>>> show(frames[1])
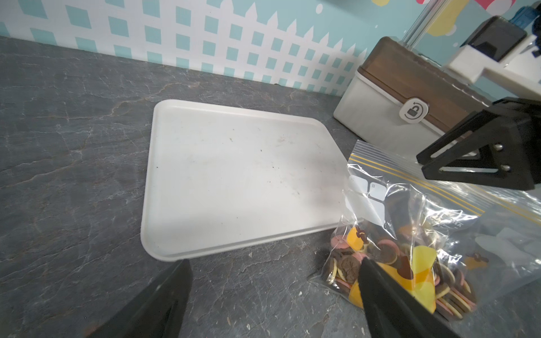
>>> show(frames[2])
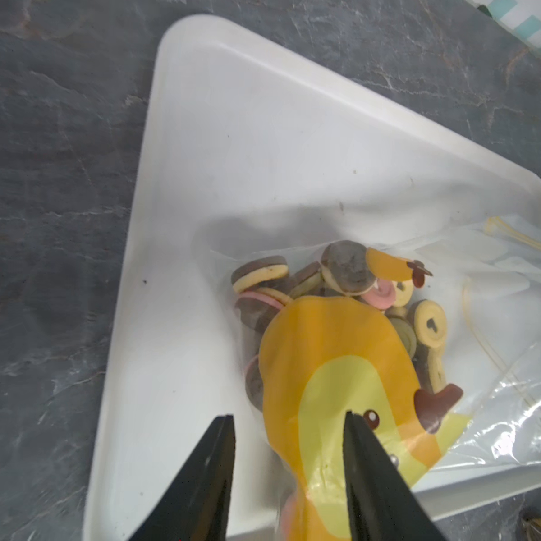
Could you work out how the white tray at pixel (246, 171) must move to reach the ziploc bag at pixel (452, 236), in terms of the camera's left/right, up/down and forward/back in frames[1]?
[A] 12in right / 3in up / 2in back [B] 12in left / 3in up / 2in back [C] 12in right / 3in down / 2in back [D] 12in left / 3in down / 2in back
[C] 12in right / 3in down / 2in back
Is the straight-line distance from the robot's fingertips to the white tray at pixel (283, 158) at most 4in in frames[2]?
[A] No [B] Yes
[A] No
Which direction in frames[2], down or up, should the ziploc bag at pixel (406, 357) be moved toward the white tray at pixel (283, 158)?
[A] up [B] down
[A] up
